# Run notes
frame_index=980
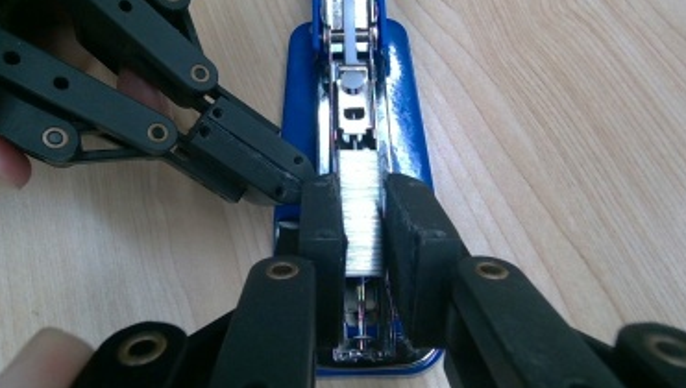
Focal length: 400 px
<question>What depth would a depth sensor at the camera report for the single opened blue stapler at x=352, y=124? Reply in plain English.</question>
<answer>The single opened blue stapler at x=352, y=124 appears at a camera distance of 11.1 centimeters.</answer>
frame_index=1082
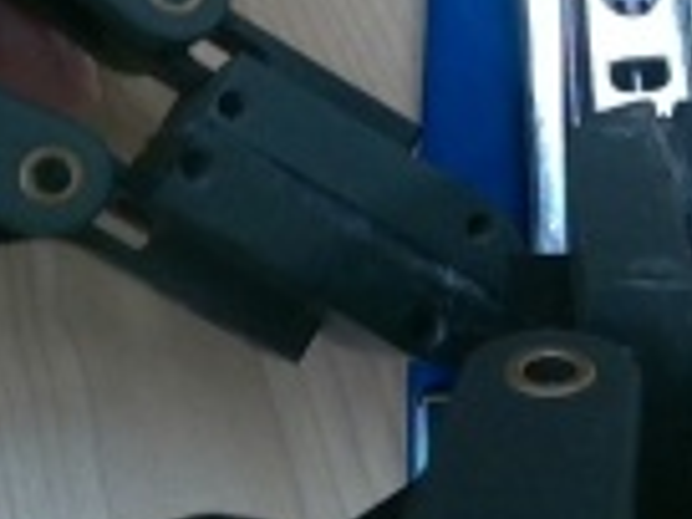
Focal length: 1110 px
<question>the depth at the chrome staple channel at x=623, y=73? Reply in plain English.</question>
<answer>From the viewpoint of this photo, the chrome staple channel at x=623, y=73 is 9.9 centimeters away.</answer>
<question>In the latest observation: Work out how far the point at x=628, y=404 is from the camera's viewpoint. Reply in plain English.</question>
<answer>The point at x=628, y=404 lies at roughly 6.6 centimeters from the camera.</answer>
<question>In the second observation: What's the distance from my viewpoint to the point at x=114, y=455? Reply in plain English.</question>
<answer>The distance from the camera to the point at x=114, y=455 is 14.9 centimeters.</answer>
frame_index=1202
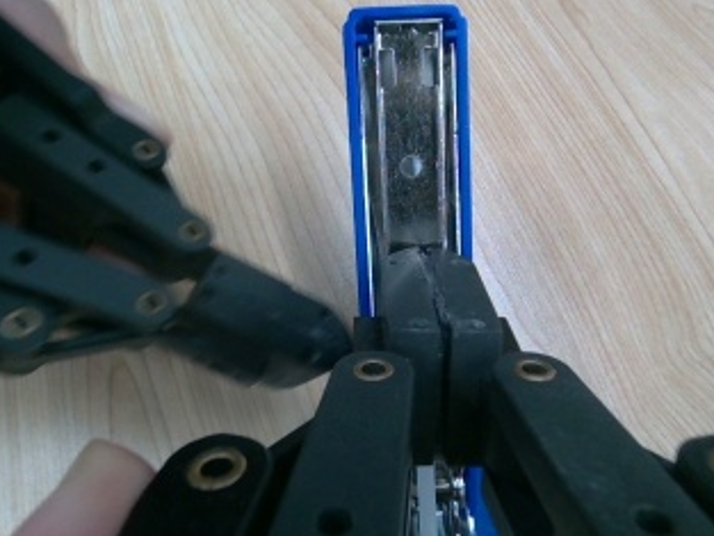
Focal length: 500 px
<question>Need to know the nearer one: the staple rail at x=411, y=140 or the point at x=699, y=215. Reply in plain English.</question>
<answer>Of the staple rail at x=411, y=140 and the point at x=699, y=215, nearest the camera position is the staple rail at x=411, y=140.</answer>
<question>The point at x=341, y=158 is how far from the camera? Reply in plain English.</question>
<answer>The camera is separated from the point at x=341, y=158 by 19.3 centimeters.</answer>
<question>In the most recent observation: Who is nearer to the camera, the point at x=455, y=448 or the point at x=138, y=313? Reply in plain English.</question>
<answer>Between the point at x=455, y=448 and the point at x=138, y=313, the one closer to the camera is the point at x=455, y=448.</answer>
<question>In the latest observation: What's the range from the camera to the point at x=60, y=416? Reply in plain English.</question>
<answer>The z-distance from the camera to the point at x=60, y=416 is 15.7 centimeters.</answer>
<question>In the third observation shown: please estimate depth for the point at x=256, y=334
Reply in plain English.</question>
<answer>Looking through the camera, the point at x=256, y=334 is about 11.1 centimeters away.</answer>
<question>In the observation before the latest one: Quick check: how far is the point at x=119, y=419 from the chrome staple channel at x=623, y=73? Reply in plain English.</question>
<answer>Going straight from the point at x=119, y=419 to the chrome staple channel at x=623, y=73 covers 8.2 centimeters.</answer>
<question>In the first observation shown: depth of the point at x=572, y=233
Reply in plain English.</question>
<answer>The camera sees the point at x=572, y=233 at a depth of 14.7 centimeters.</answer>
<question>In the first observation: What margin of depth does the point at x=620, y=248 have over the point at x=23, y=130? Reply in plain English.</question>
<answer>The point at x=620, y=248 is more remote from the camera than the point at x=23, y=130 by 5.9 centimeters.</answer>
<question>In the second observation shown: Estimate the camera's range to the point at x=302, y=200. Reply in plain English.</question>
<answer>The distance between the lens and the point at x=302, y=200 is 10.5 centimeters.</answer>
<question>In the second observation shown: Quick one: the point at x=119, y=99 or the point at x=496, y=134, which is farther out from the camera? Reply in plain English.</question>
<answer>Of the point at x=496, y=134 and the point at x=119, y=99, the camera is farther from the point at x=119, y=99.</answer>
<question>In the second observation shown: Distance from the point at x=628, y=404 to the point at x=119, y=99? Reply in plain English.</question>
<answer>A straight line from the point at x=119, y=99 to the point at x=628, y=404 would be 11.1 centimeters long.</answer>
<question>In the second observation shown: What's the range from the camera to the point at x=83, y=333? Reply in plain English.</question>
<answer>As far as I can tell, the point at x=83, y=333 is 15.4 centimeters from the camera.</answer>
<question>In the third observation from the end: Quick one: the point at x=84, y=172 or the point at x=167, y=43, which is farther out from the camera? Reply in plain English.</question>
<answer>In terms of distance to the camera, between the point at x=167, y=43 and the point at x=84, y=172 the larger belongs to the point at x=84, y=172.</answer>
